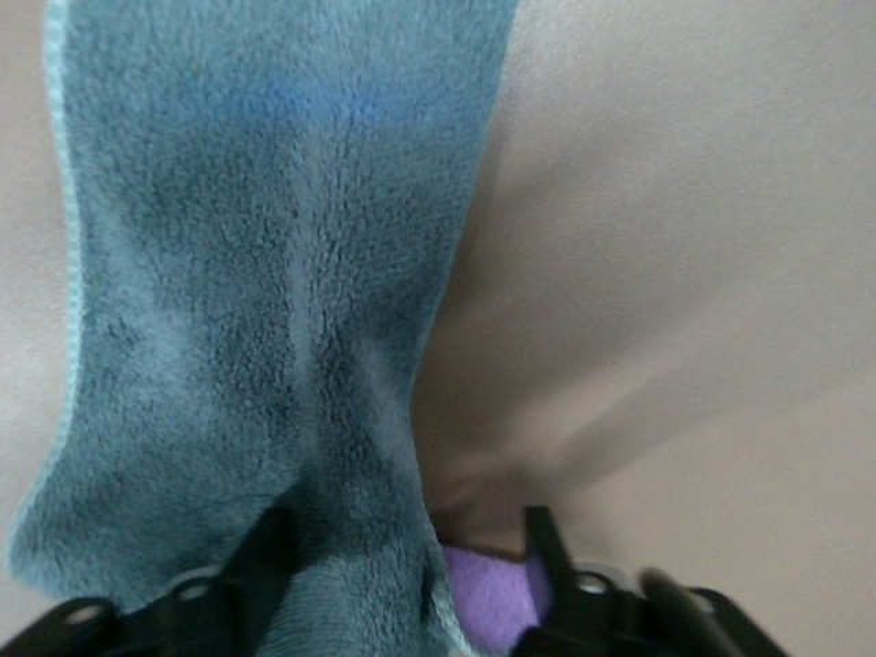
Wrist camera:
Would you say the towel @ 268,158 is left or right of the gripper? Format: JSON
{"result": "left"}
